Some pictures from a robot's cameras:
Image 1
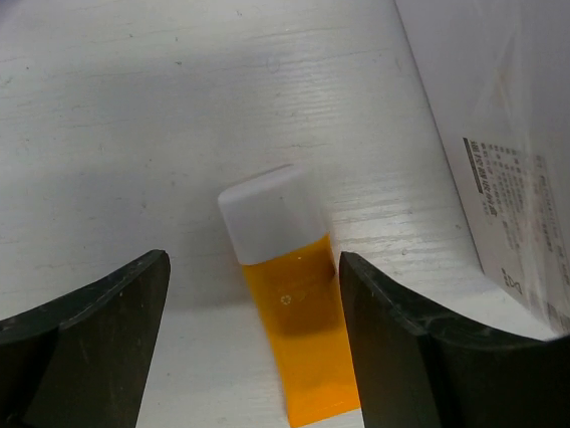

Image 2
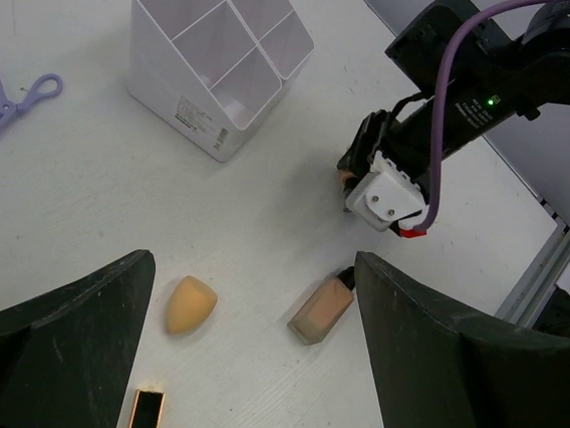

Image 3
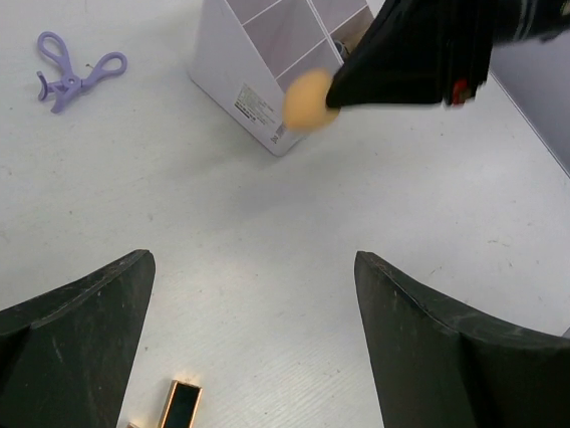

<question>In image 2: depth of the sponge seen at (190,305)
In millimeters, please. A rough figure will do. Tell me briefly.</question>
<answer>It's 348 mm away.</answer>
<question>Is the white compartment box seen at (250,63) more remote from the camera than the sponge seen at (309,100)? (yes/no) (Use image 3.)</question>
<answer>yes</answer>
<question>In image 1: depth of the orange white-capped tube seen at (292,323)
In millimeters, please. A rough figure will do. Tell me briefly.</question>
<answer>Its depth is about 157 mm.</answer>
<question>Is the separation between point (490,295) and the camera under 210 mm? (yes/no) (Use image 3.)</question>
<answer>no</answer>
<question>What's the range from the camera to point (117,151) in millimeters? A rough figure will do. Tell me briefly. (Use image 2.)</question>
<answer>Somewhere near 414 mm.</answer>
